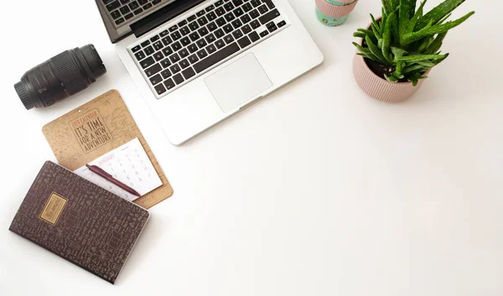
the black camera lens located at column 59, row 77 distance from viewpoint	1.22 metres.
depth reading for the point at column 439, row 111	1.26 metres.
the keyboard key located at column 216, row 58 z-depth	1.26 metres.
the calendar page camera distance	1.24 metres.
